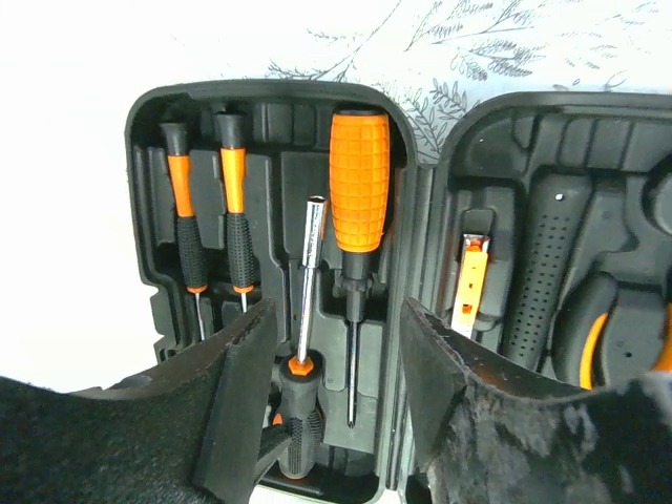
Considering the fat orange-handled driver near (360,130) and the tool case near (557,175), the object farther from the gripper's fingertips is the tool case.
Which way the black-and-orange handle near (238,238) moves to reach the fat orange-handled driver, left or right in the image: right.
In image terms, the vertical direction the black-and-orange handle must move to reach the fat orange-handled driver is up.
